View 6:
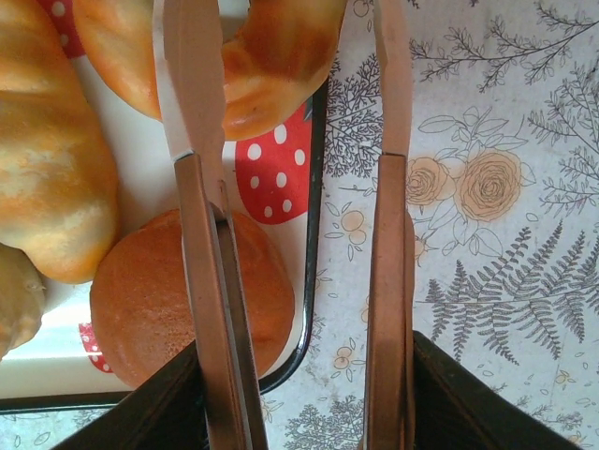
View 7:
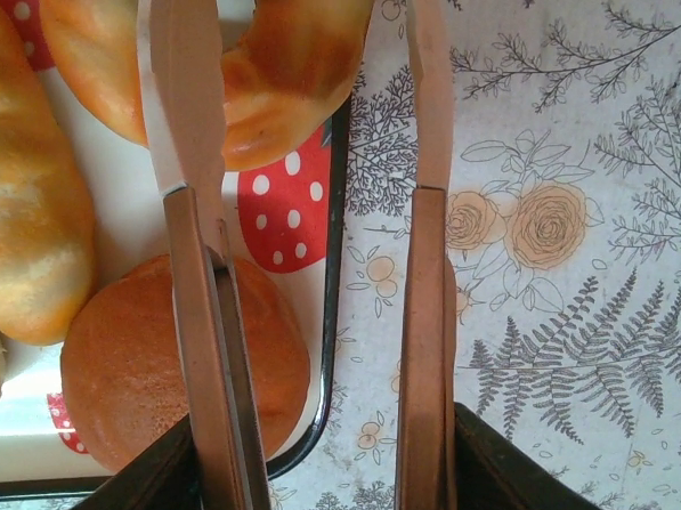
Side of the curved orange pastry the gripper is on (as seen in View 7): right
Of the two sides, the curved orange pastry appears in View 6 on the left.
